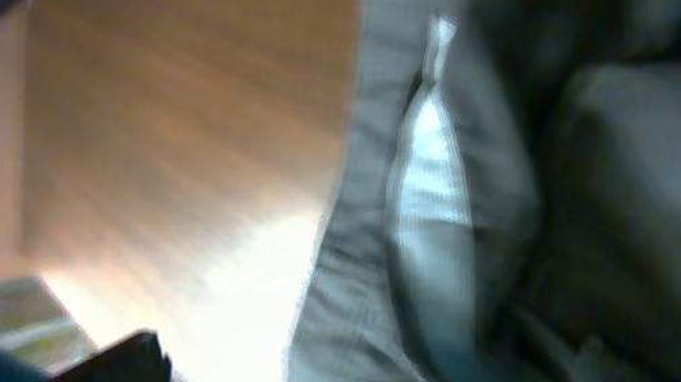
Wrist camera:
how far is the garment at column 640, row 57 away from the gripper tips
166 millimetres
